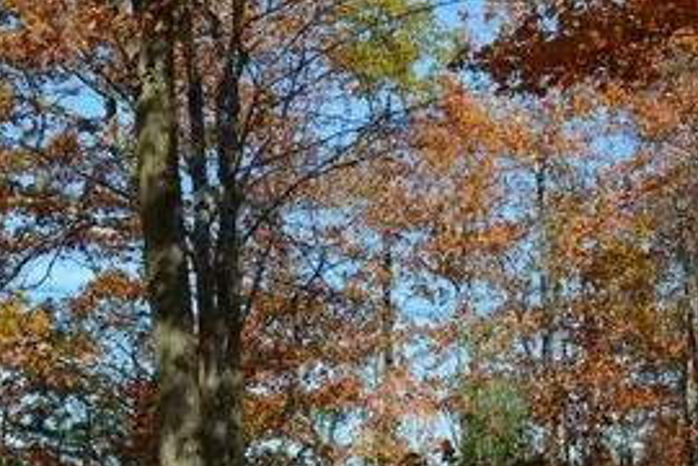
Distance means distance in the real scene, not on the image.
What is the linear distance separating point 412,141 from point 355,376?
7637 mm

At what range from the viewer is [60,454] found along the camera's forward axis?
761 inches

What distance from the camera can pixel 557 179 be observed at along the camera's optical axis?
83.2 feet

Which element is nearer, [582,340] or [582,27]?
[582,27]

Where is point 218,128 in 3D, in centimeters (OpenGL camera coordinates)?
(-193, 155, -1768)

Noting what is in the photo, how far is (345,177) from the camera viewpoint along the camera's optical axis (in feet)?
88.5

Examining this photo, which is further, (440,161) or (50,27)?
(440,161)

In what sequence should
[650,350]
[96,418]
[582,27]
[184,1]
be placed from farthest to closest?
[650,350] > [96,418] > [184,1] > [582,27]

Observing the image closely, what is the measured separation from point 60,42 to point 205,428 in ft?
18.7

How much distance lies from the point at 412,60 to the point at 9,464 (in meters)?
9.74

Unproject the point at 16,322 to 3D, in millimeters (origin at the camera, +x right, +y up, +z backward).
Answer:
(-4751, -1298, -17001)

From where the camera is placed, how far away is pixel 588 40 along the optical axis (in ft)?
40.3

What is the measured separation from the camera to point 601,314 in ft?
79.3

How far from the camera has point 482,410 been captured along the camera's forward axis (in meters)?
25.5

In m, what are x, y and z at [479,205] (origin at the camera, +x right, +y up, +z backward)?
(3.08, 0.63, -27.18)

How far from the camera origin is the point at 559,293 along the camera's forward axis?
82.5 ft

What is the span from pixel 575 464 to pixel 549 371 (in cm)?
216

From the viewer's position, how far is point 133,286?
2139cm

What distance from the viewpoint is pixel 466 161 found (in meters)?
27.2

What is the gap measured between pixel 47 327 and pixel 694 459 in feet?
37.1

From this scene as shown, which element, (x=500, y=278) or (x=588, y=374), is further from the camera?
(x=500, y=278)

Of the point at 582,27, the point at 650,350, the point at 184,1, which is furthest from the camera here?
the point at 650,350

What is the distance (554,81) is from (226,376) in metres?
7.58
